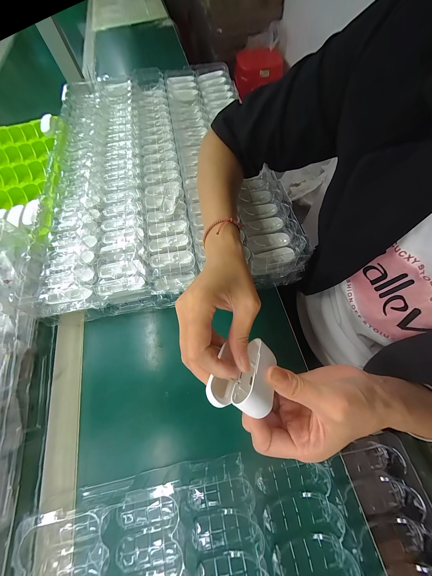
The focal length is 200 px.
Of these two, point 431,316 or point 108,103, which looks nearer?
point 431,316

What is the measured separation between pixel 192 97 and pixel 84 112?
10.18 inches

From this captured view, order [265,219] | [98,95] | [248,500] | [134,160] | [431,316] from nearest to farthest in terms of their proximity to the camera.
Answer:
[431,316] → [248,500] → [265,219] → [134,160] → [98,95]

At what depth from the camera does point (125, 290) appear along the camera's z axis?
0.921 ft

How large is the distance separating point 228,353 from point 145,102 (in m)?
0.614

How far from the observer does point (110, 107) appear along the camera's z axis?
1.590 feet

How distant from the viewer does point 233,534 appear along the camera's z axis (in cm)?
20.3

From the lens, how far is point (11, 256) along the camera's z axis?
31.2cm

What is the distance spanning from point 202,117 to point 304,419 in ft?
1.863

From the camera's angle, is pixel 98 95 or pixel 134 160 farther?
pixel 98 95

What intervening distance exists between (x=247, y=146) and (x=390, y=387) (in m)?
0.308

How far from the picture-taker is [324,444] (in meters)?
0.162

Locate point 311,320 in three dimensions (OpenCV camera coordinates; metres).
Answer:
(0.177, 0.061, 0.376)

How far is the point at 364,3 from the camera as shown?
990 mm

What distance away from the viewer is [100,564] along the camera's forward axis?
7.82 inches

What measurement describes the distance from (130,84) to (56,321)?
55.4cm

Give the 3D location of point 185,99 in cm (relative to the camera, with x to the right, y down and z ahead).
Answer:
(-7.2, -44.4, 47.7)

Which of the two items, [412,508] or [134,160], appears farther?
[134,160]

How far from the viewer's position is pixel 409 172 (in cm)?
15.9

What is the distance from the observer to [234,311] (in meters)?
0.183

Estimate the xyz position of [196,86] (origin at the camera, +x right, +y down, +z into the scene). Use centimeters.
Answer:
(-4.6, -47.8, 47.8)

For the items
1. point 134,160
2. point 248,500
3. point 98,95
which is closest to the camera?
point 248,500
